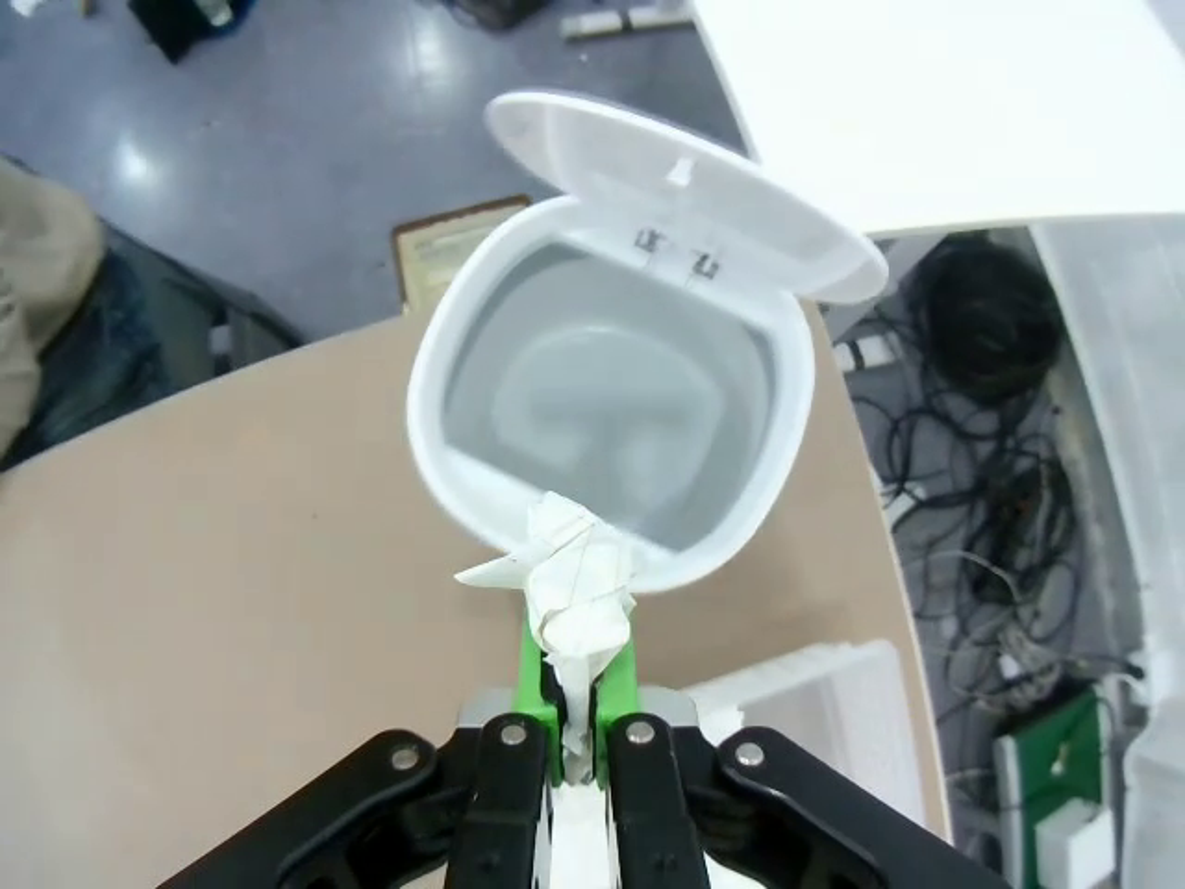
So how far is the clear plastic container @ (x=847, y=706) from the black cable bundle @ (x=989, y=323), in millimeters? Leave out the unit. 1157
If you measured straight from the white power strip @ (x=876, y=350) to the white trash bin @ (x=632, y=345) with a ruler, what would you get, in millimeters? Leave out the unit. 1089
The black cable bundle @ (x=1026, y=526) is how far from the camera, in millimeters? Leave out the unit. 1209
